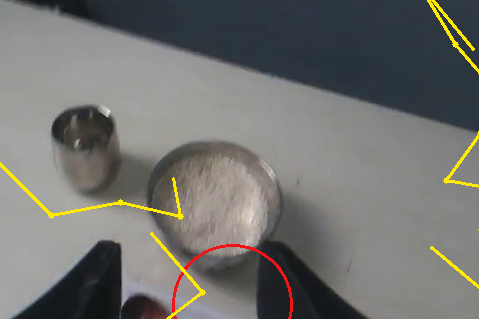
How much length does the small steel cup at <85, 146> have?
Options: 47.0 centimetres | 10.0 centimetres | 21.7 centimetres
10.0 centimetres

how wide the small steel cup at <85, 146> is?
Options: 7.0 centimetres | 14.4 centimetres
7.0 centimetres

